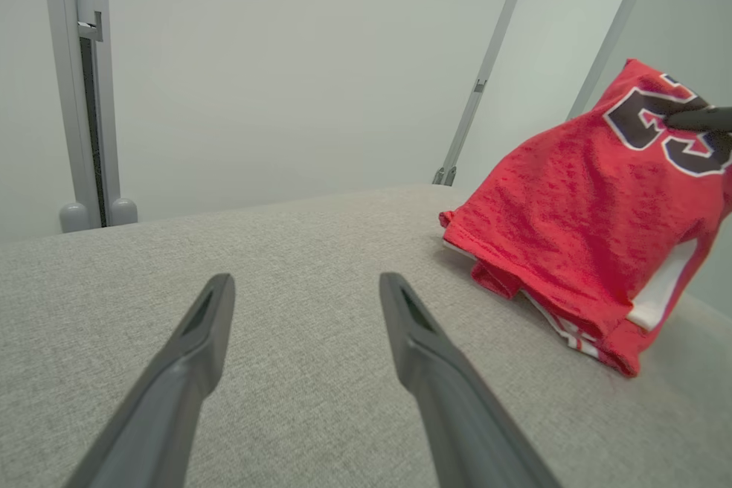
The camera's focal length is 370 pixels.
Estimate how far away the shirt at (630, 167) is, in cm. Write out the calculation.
Physical span ≈ 18.9 cm
Edges: (533, 301), (688, 89)
Span in pixels = sqrt((688 - 533)^2 + (301 - 89)^2) = 263 px
Distance = focal length * physical span / span in pixels = 370 * 18.9 / 263 = 26.6 cm
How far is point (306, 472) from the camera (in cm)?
14.5
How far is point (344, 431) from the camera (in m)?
0.164
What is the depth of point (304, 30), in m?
0.659
